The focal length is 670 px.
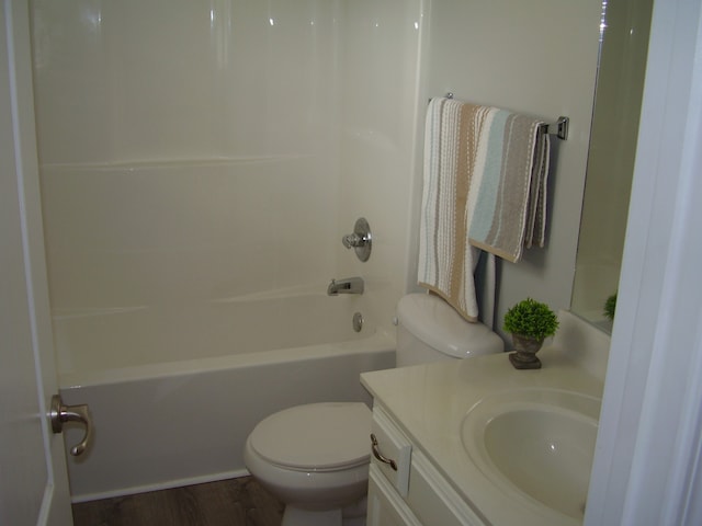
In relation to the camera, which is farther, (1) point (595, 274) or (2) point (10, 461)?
(1) point (595, 274)

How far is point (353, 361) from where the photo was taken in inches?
94.3

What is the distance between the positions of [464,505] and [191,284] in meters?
2.04

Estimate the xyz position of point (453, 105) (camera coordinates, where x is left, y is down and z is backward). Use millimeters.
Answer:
(-288, -442, -1890)

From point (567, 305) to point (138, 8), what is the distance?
1990 millimetres

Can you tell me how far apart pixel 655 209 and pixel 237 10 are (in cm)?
252

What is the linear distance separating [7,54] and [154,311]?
2199 millimetres

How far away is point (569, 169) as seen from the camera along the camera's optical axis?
159 centimetres

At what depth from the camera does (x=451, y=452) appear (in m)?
1.22

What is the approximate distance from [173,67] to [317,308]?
1.21 metres

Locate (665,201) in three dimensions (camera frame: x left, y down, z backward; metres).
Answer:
(-0.23, -0.05, -0.49)

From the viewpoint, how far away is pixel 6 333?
77cm

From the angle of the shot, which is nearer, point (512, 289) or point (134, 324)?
point (512, 289)

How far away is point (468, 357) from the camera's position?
1.68 meters

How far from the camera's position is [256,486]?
93.7 inches

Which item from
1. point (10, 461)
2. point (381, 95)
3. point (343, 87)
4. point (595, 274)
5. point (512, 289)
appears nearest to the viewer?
point (10, 461)

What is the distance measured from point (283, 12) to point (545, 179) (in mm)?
1620

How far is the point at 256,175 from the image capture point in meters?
2.91

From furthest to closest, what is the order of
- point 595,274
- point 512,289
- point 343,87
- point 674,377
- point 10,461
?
point 343,87 → point 512,289 → point 595,274 → point 10,461 → point 674,377

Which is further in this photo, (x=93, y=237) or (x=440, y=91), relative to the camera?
(x=93, y=237)

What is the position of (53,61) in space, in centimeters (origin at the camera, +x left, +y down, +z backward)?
(114, -77, -257)

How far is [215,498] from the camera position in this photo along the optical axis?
231 centimetres

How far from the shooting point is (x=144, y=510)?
2.24 m
